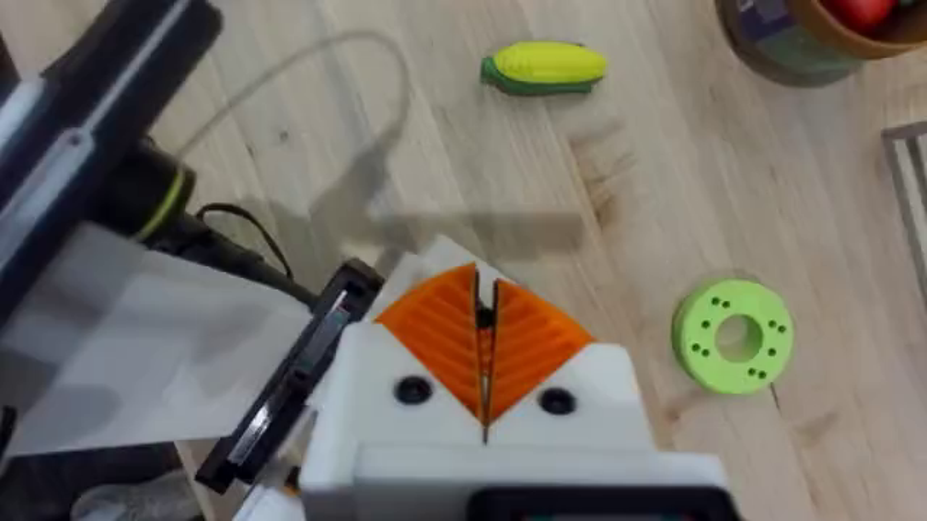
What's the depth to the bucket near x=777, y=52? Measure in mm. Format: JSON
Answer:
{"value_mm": 376}
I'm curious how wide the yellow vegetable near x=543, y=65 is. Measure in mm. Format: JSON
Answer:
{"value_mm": 36}
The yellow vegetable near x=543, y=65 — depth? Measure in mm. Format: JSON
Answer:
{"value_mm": 370}
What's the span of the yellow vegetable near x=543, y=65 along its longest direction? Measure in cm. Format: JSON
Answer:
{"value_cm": 9.1}
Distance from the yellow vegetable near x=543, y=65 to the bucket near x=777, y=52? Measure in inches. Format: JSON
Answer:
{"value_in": 6.6}
